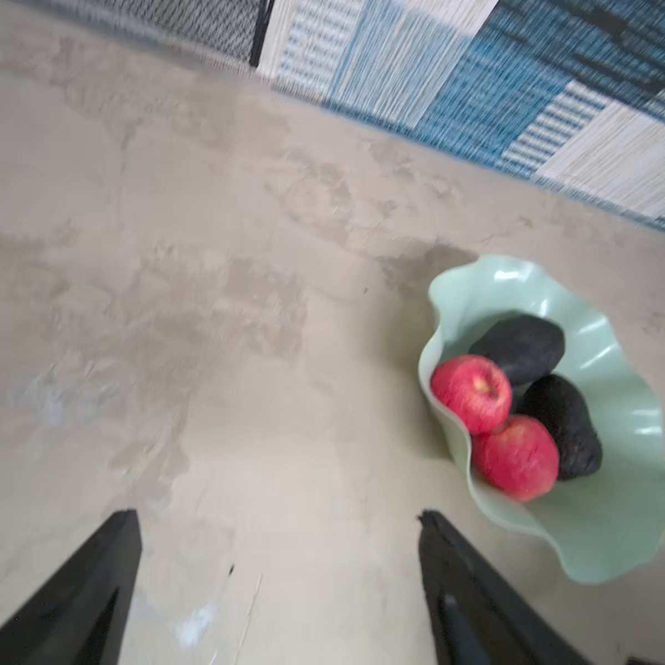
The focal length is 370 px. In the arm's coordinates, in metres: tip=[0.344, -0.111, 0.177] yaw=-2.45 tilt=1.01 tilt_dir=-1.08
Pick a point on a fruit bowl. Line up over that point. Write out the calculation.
Fruit bowl: pixel (602, 516)
Going straight down, the gripper lands at: (194, 544)
Error right in the image ≈ 0.295 m
Error up in the image ≈ 0.016 m
Image right, in the arm's axes = (cos(yaw), sin(yaw)) = (cos(-2.45), sin(-2.45)) = (-0.770, -0.638)
Image up, in the arm's axes = (-sin(yaw), cos(yaw)) = (0.638, -0.770)
Move = error right × image right + error up × image up = 0.295 × (-0.770, -0.638) + 0.016 × (0.638, -0.770) = (-0.217, -0.201) m
Target = tip + move = (0.344, -0.111) + (-0.217, -0.201) = (0.127, -0.312) m
Length of the move = √((-0.217)² + (-0.201)²) = 0.296 m
Lined up before moving (within 0.02 m)? 0.296 ≥ 0.02, so no
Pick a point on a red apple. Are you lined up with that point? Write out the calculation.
Red apple: pixel (469, 384)
Going straight down, the gripper lands at: (194, 544)
Error right in the image ≈ 0.183 m
Error up in the image ≈ 0.095 m
Image right, in the arm's axes = (cos(yaw), sin(yaw)) = (cos(-2.45), sin(-2.45)) = (-0.770, -0.638)
Image up, in the arm's axes = (-sin(yaw), cos(yaw)) = (0.638, -0.770)
Move = error right × image right + error up × image up = 0.183 × (-0.770, -0.638) + 0.095 × (0.638, -0.770) = (-0.080, -0.190) m
Target = tip + move = (0.344, -0.111) + (-0.080, -0.190) = (0.264, -0.301) m
Length of the move = √((-0.080)² + (-0.190)²) = 0.206 m
Lined up (within 0.02 m)? 0.206 ≥ 0.02, so no
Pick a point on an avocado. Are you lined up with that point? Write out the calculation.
Avocado: pixel (553, 403)
Going straight down, the gripper lands at: (194, 544)
Error right in the image ≈ 0.278 m
Error up in the image ≈ 0.094 m
Image right, in the arm's axes = (cos(yaw), sin(yaw)) = (cos(-2.45), sin(-2.45)) = (-0.770, -0.638)
Image up, in the arm's axes = (-sin(yaw), cos(yaw)) = (0.638, -0.770)
Move = error right × image right + error up × image up = 0.278 × (-0.770, -0.638) + 0.094 × (0.638, -0.770) = (-0.154, -0.250) m
Target = tip + move = (0.344, -0.111) + (-0.154, -0.250) = (0.190, -0.361) m
Length of the move = √((-0.154)² + (-0.250)²) = 0.294 m
Lined up (within 0.02 m)? 0.294 ≥ 0.02, so no
